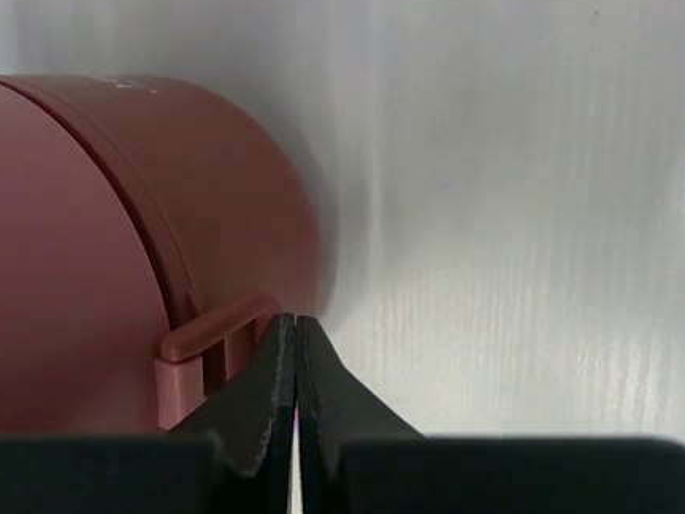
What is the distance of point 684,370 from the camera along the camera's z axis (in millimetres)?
200

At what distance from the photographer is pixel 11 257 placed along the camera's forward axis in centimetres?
11.9

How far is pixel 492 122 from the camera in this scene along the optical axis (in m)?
0.204

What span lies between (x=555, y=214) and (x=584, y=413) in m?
0.069

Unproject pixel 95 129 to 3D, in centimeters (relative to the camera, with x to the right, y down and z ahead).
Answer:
(-6.3, -3.3, 15.5)

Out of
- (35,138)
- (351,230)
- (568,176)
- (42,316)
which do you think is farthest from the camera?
(351,230)

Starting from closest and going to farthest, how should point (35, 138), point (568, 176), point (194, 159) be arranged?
point (35, 138), point (194, 159), point (568, 176)

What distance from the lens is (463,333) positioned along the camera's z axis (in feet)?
0.746

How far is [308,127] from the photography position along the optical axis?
23.1 cm

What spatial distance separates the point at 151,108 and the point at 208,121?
0.073 feet

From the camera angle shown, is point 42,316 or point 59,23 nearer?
point 42,316

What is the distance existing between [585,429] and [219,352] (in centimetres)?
13.7

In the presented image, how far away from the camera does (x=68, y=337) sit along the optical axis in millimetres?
123

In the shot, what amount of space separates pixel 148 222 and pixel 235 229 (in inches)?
1.30

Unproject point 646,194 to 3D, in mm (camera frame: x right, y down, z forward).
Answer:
(91, -19, 191)

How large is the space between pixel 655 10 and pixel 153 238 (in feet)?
0.496

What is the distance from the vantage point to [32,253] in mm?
123

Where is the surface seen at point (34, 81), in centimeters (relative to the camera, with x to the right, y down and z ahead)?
(-8.5, -4.8, 16.5)

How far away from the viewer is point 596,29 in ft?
0.606

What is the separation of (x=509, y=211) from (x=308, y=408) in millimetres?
138

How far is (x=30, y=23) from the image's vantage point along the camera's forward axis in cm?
27.4

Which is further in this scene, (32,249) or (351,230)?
(351,230)

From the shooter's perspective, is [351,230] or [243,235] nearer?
[243,235]
